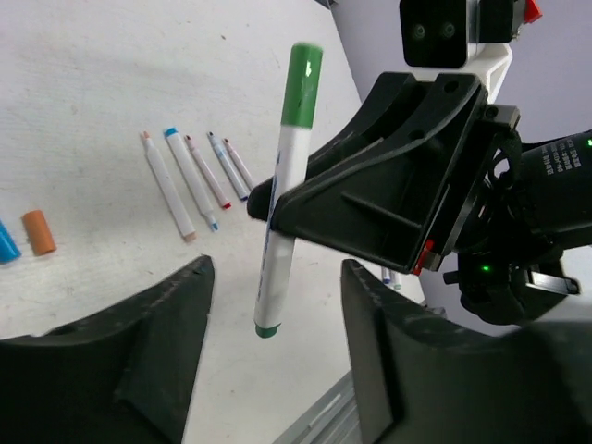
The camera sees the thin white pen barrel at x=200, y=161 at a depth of 38.8cm.
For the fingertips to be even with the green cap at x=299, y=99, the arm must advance 4.2cm.
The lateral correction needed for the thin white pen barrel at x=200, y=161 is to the left.
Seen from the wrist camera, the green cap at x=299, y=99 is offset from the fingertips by 0.9cm right.
